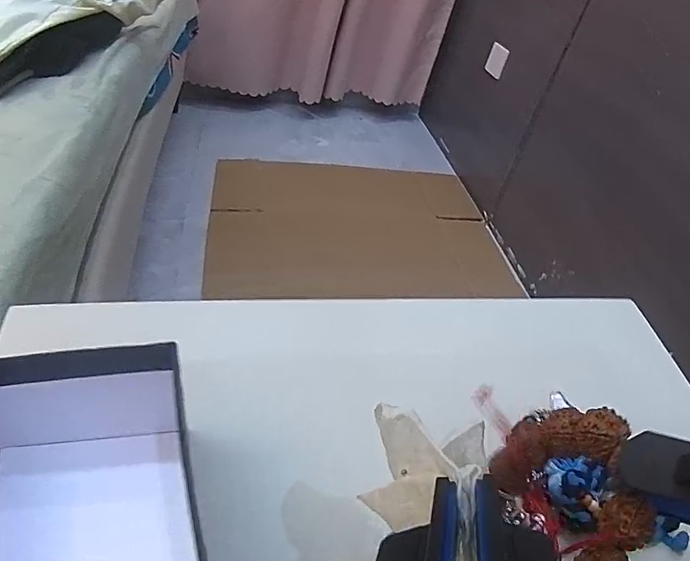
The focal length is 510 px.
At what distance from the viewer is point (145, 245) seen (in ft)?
3.335

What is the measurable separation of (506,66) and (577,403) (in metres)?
1.153

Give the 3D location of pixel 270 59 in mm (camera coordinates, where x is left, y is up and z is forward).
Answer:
(262, 694, 1486)

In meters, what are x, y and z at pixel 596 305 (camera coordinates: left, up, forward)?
(-0.185, -0.015, 0.343)

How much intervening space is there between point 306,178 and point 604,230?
750mm

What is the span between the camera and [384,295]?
3.279 ft

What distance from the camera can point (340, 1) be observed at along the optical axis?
1362 millimetres

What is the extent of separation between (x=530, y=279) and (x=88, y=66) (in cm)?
96.0

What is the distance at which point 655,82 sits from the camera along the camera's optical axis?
27.98 inches

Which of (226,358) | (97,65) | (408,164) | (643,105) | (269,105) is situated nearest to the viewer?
(226,358)

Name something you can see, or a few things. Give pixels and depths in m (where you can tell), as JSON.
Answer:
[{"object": "brown seed-bead bracelet", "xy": [568, 434]}, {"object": "open black box", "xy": [177, 452]}, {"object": "white table", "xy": [317, 362], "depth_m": 0.267}, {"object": "crumpled clear plastic pouch", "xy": [414, 452]}]

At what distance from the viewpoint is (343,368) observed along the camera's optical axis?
26.7 cm

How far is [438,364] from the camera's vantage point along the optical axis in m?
0.279

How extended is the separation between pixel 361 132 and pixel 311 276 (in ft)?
2.425

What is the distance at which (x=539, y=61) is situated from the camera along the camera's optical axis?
1057 mm

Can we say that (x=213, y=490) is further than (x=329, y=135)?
No

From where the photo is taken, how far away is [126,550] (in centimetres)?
17.3

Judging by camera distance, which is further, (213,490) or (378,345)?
(378,345)
